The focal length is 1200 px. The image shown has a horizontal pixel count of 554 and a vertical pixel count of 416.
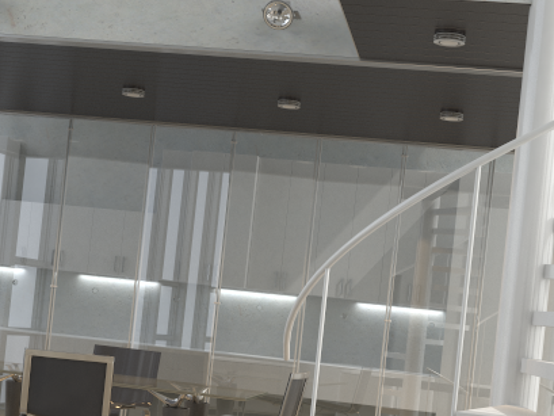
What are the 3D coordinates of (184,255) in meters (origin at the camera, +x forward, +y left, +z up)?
(9.42, 0.72, -0.37)

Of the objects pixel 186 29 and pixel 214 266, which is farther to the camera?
pixel 214 266

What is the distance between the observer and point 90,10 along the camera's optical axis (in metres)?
6.82

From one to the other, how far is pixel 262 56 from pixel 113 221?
3.24m

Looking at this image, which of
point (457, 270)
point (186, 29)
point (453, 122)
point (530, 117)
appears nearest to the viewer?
point (530, 117)

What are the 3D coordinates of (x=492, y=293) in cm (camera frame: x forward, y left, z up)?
(906, -162, -65)

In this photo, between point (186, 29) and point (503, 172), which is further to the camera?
point (503, 172)

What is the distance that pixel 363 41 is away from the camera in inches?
243

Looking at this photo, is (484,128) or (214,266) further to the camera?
(214,266)

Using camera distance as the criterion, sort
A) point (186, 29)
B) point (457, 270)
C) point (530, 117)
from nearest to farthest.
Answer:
1. point (530, 117)
2. point (186, 29)
3. point (457, 270)

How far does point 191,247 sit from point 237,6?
10.2ft

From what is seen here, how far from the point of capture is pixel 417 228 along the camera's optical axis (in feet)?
30.1

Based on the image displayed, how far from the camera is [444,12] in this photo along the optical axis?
5475 millimetres

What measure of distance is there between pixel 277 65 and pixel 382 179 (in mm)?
2482

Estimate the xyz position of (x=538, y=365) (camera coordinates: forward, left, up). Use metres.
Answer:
(4.56, -1.00, -0.60)

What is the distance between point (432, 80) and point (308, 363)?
3.05m

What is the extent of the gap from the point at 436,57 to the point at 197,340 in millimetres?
3768

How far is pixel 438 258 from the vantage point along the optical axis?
9.13 metres

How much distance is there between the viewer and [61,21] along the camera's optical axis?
6.85 m

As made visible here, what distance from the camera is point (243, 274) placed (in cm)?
933

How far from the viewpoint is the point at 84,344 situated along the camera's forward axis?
9464 millimetres

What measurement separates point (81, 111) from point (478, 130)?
309 cm

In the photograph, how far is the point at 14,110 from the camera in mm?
9734
